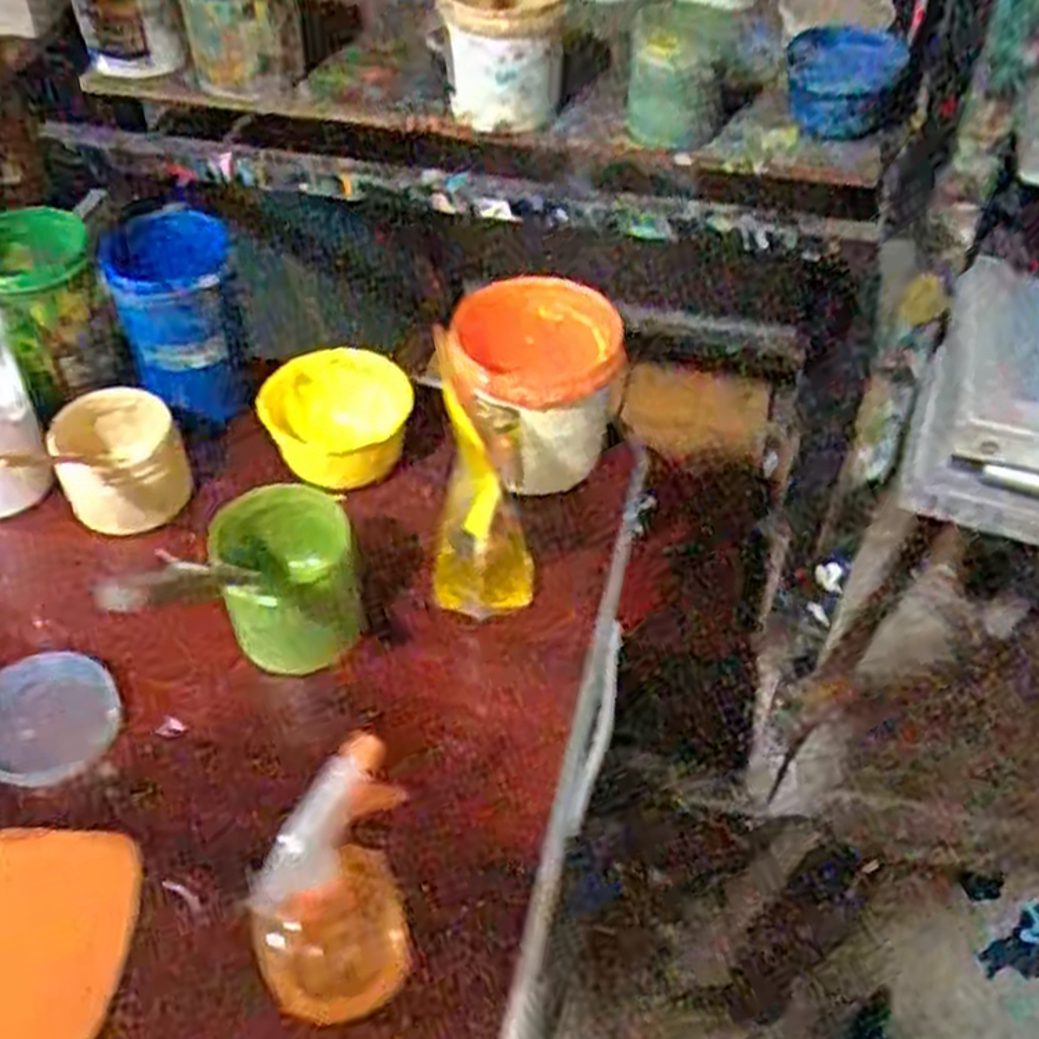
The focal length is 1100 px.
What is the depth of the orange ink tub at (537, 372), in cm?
85.2
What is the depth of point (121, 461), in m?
0.796
